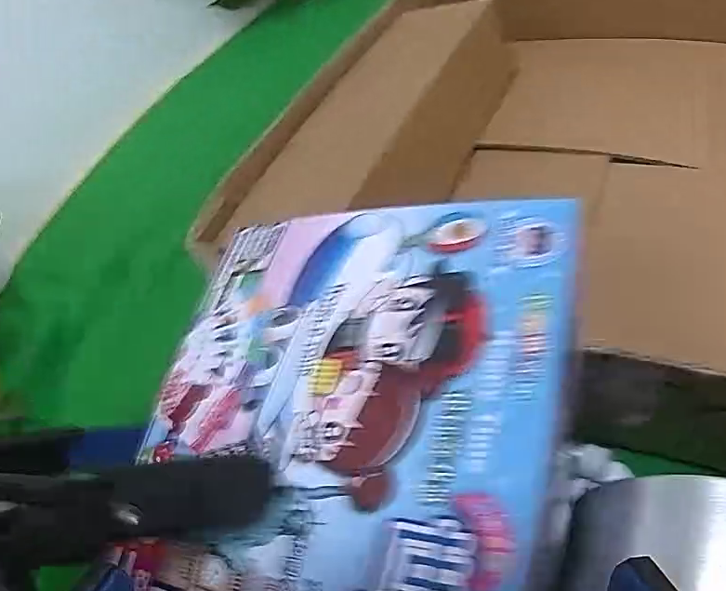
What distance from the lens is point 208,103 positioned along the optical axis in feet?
2.563

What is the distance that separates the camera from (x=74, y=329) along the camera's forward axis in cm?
53.8

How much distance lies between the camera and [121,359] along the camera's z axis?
46.3cm

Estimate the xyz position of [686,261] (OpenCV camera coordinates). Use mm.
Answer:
(171, -25, 272)

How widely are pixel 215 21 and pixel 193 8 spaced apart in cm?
5.2

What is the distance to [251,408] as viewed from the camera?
0.176 metres

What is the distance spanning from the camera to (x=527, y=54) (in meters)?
0.464

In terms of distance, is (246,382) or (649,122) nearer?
(246,382)

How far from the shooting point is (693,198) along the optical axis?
29.7 cm

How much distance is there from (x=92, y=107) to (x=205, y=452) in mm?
832

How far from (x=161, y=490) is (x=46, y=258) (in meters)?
0.688

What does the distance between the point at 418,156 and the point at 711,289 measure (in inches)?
7.42

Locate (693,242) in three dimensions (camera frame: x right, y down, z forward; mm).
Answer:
(180, -36, 278)

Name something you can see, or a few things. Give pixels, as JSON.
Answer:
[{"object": "toy box", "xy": [367, 495]}, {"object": "steel pot", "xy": [692, 523]}]

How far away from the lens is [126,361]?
1.498ft

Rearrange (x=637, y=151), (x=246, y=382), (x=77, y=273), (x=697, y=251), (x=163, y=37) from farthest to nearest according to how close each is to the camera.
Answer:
1. (x=163, y=37)
2. (x=77, y=273)
3. (x=637, y=151)
4. (x=697, y=251)
5. (x=246, y=382)

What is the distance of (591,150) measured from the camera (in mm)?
356

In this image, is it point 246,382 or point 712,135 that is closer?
point 246,382
